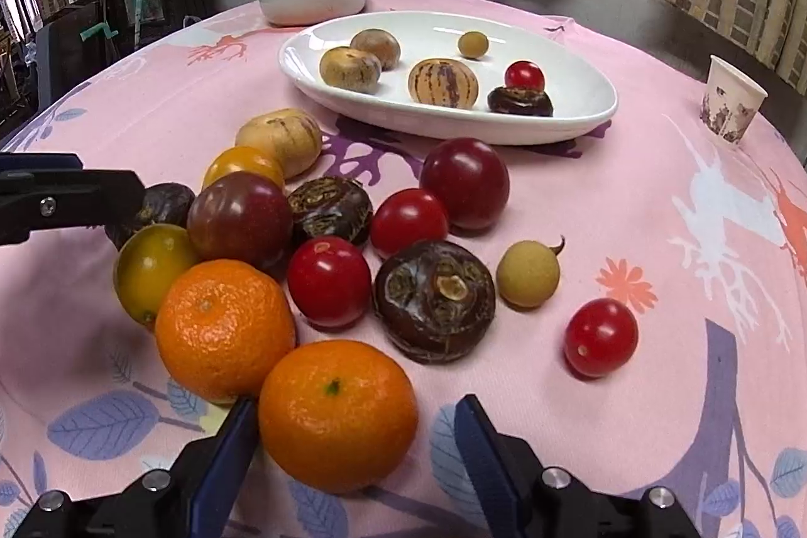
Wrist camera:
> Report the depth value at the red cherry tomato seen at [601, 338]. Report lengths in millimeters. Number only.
113
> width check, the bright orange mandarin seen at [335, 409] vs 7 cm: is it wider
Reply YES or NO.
NO.
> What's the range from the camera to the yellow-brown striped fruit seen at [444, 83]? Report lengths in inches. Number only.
7.5
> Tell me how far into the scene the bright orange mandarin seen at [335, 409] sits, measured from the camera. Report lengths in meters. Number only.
0.092
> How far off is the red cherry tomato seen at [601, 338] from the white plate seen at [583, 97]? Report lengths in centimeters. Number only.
22.4
